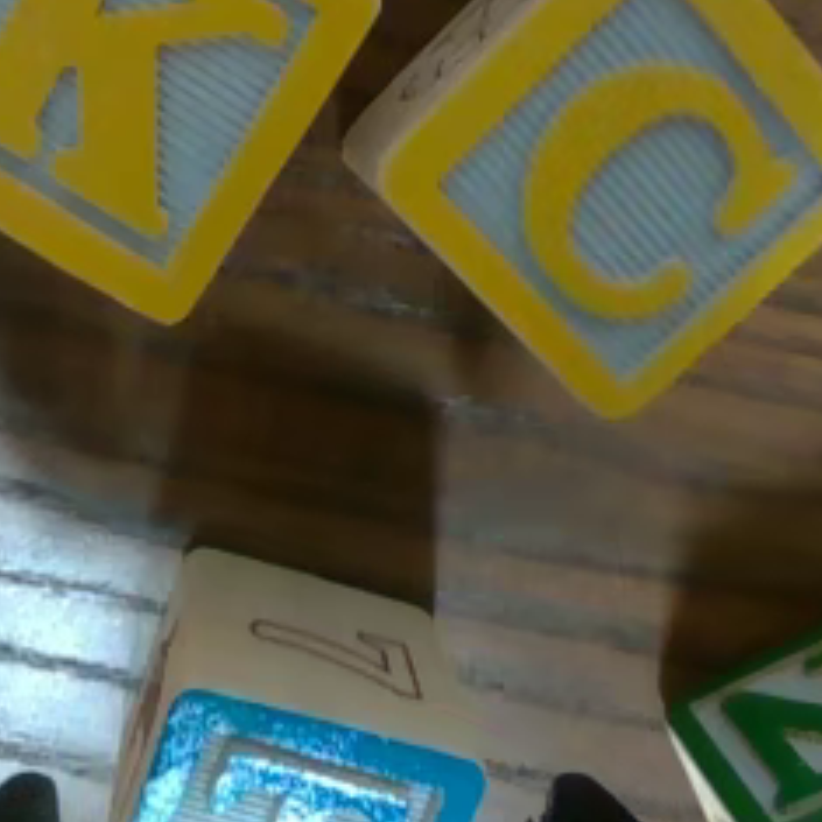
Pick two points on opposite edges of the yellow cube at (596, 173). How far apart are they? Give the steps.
Actual size ≈ 2.9 cm
Edge pixels: (475, 292), (767, 5)
Size in the image = √((767 − 475)² + (292 − 5)²) = 409 px
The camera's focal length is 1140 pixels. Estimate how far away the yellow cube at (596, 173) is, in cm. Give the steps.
Distance from the camera = focal length × actual size / size in the image = 1140 × 2.9 / 409 = 8.1 cm
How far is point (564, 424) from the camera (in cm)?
12.5
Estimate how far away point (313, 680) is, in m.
0.104
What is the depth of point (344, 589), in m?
0.126
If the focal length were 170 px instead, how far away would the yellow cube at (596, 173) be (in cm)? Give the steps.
Distance from the camera = focal length × actual size / size in the image = 170 × 2.9 / 409 = 1.2 cm
